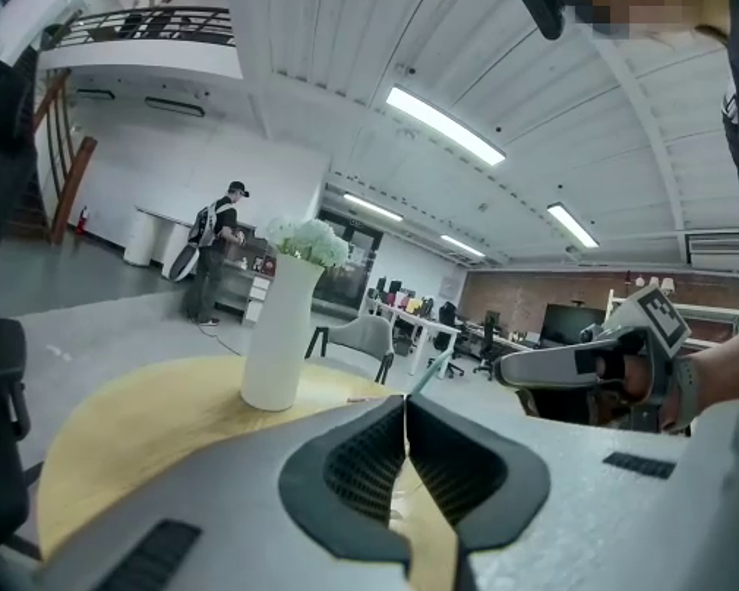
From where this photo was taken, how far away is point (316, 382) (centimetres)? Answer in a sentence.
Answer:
Measured from the camera, point (316, 382) is 48 cm away.
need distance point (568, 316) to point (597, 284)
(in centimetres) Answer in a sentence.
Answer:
distance from point (568, 316) to point (597, 284) is roughly 92 cm
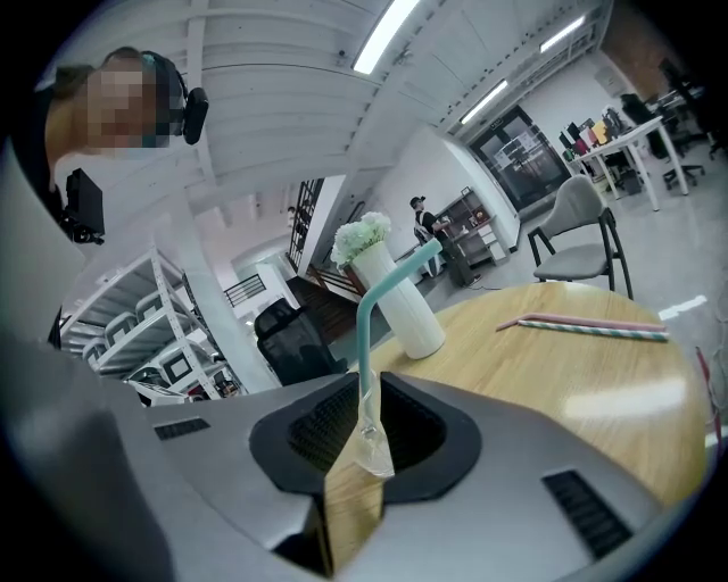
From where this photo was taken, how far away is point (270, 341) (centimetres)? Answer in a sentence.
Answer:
Measured from the camera, point (270, 341) is 109 cm away.
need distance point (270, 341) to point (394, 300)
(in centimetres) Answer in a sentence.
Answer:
distance from point (270, 341) to point (394, 300) is roughly 111 cm
